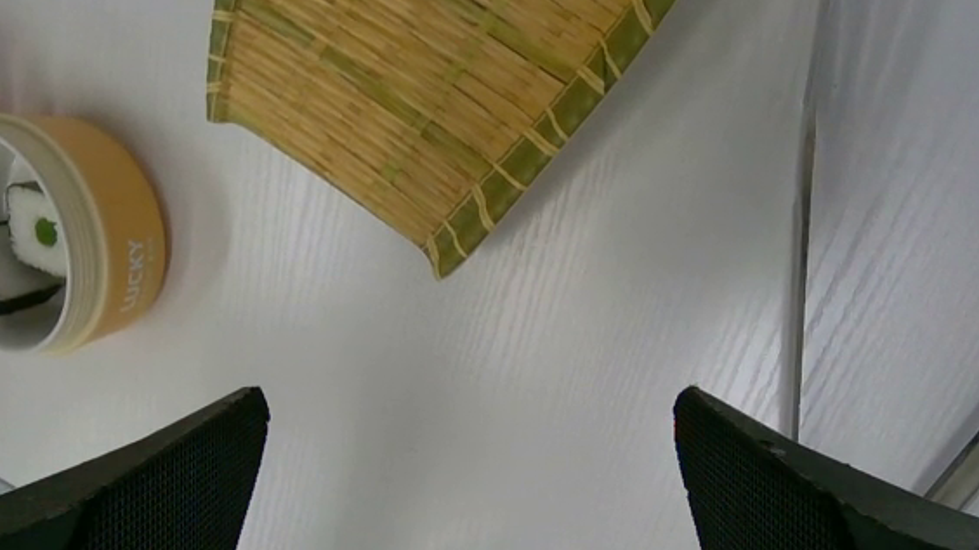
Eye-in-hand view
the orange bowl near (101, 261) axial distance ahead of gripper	5.2 inches.
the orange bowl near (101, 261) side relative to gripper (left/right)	Left.
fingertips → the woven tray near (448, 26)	6.4 inches.
